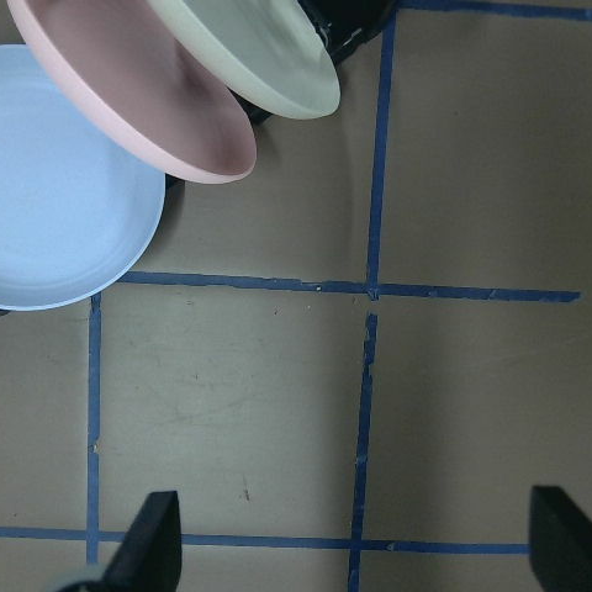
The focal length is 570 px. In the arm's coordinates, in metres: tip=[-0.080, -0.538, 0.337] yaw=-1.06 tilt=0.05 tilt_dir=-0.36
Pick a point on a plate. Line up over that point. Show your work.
Plate: pixel (32, 210)
Spot straight below the gripper: (307, 331)
Offset right in the image: about -0.224 m
Offset up in the image: about 0.110 m
Image right, in the arm's axes = (cos(yaw), sin(yaw)) = (cos(-1.06), sin(-1.06)) = (0.489, -0.872)
Image up, in the arm's axes = (-sin(yaw), cos(yaw)) = (0.872, 0.489)
Move = offset right * image right + offset up * image up = -0.224 * (0.489, -0.872) + 0.110 * (0.872, 0.489) = (-0.014, 0.249) m
New position = tip + move = (-0.080, -0.538) + (-0.014, 0.249) = (-0.094, -0.289) m
Distance to move = sqrt((-0.014)^2 + 0.249^2) = 0.249 m
Lined up to begin with (within 0.02 m)? 0.249 >= 0.02, so no
